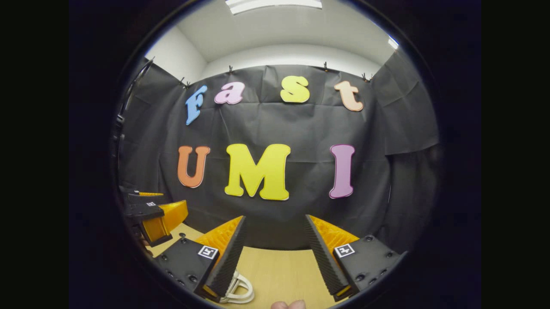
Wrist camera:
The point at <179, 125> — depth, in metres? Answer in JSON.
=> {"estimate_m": 0.781}
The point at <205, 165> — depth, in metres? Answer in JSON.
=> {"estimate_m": 0.752}
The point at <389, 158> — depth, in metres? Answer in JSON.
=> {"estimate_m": 0.630}
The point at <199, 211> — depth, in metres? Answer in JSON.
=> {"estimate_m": 0.746}
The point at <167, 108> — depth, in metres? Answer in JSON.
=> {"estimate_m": 0.678}
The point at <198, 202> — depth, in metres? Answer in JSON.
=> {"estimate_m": 0.746}
